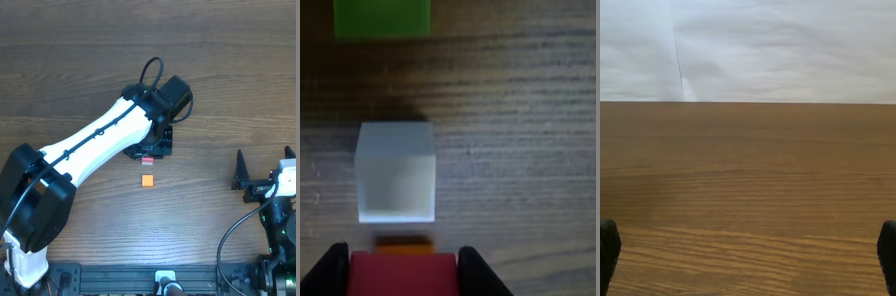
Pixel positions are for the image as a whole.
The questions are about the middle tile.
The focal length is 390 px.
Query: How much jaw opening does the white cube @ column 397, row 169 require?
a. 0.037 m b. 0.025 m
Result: b
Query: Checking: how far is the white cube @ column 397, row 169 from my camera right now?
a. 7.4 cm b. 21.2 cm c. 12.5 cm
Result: c
